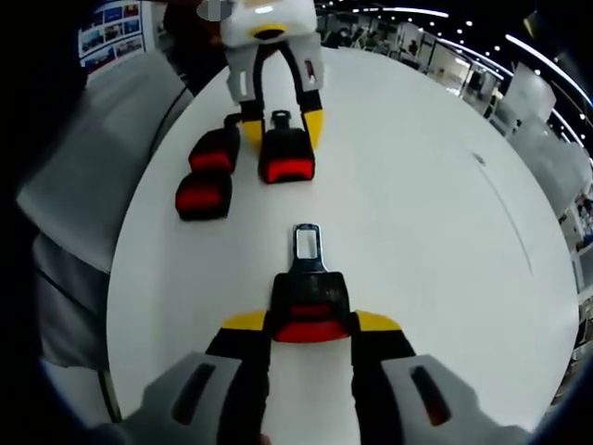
Question: Which is closer to the camera if you compare the surface at (399, 115) and the surface at (330, 234)?
Answer: the surface at (330, 234)

Question: Estimate the distance that separates the surface at (399, 115) and the surface at (249, 318). In cm, please.
Answer: roughly 42.2 cm

Question: What distance is the surface at (249, 318) from the camera at? In cm, please.
Answer: roughly 9.2 cm

Question: Nearer to camera: the surface at (239, 200), or the surface at (359, 298)?
Answer: the surface at (359, 298)

